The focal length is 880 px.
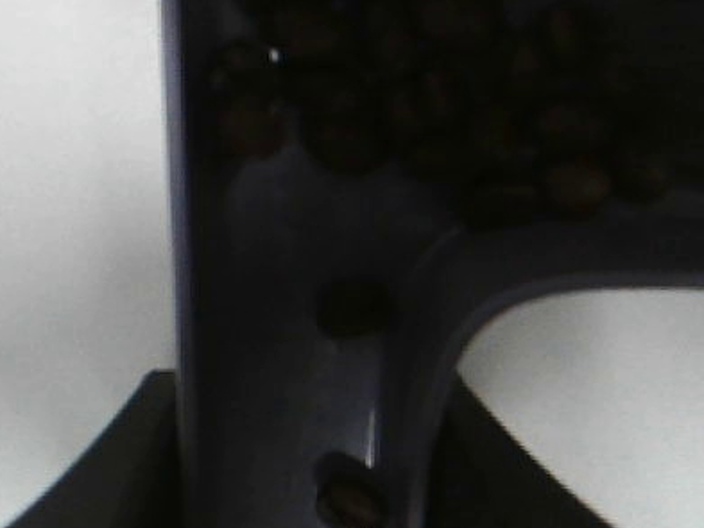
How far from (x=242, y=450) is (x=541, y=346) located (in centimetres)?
4.8

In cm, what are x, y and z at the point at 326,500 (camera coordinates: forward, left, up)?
(13.8, 0.4, -3.6)

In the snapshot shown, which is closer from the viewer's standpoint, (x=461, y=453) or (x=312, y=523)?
(x=461, y=453)

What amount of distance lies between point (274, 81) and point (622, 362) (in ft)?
0.208

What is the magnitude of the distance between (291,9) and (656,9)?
0.164ft

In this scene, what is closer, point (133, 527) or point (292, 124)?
point (133, 527)

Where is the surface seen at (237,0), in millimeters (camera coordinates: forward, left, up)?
(117, 15, 36)

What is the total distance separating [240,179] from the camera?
0.126 metres

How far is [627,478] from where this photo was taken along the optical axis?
0.451 ft

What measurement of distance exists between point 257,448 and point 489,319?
4.1cm

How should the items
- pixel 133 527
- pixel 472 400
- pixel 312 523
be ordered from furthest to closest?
pixel 312 523
pixel 472 400
pixel 133 527

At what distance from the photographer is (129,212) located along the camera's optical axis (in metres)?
0.120

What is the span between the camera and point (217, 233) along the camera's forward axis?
0.129 meters

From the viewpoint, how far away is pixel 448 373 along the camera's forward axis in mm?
118

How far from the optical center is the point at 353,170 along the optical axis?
0.125 meters

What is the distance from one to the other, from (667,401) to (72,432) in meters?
0.087

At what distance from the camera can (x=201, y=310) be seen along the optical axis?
132 millimetres

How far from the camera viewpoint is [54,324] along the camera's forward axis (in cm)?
12.5

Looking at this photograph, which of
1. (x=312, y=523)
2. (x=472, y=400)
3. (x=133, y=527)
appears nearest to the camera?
(x=133, y=527)

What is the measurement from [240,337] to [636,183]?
62 mm

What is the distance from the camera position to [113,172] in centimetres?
11.8

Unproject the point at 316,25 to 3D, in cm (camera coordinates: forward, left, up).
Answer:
(11.8, 0.5, 3.2)
